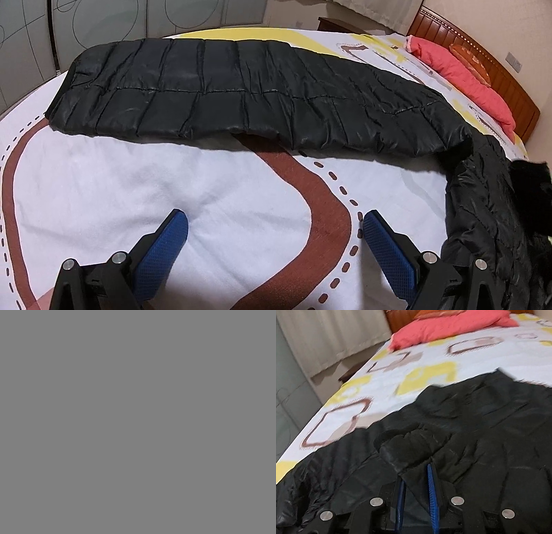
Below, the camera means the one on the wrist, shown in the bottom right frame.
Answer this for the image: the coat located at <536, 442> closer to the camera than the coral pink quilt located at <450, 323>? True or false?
True.

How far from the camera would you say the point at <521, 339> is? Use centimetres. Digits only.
51.7

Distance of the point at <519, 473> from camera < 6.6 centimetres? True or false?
False.

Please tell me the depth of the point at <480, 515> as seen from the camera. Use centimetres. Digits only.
6.0

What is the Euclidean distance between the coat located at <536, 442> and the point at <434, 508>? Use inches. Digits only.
6.4

